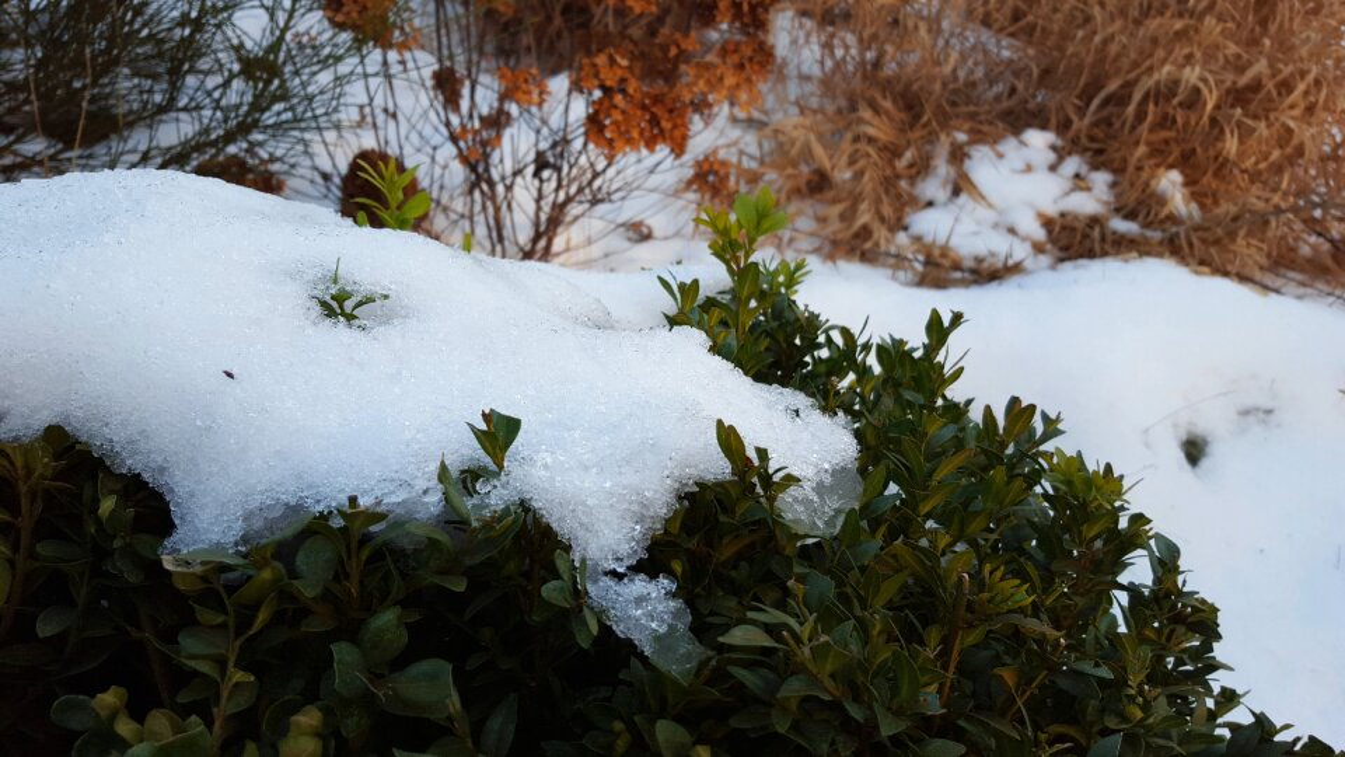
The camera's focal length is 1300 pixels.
Q: Camera distance of the frozen ice chunk at <650, 620>?
1. 0.336 meters
2. 0.582 meters
A: 2. 0.582 meters
Q: How far off is the point at <188, 345> from whoever took this picture?
1. 1.143 meters
2. 0.621 meters
A: 2. 0.621 meters
Q: depth of the point at <741, 544>
1. 0.605 meters
2. 0.365 meters
A: 1. 0.605 meters
Q: How far is the frozen ice chunk at <650, 620> away from the point at <243, 488>?
1. 0.331 meters
2. 0.195 meters
3. 0.115 meters
A: 2. 0.195 meters
Q: How far does the camera sit from the point at <243, 488>?
1. 0.308 meters
2. 0.592 meters
A: 2. 0.592 meters
Q: Checking: how far is the point at <587, 438> from my camera right now?
1. 0.609 meters
2. 0.303 meters
3. 1.224 meters
A: 1. 0.609 meters
Q: Compute the norm of the vector from the point at <741, 544> to the point at <587, 438>.
1. 0.187 meters
2. 0.087 meters
A: 2. 0.087 meters
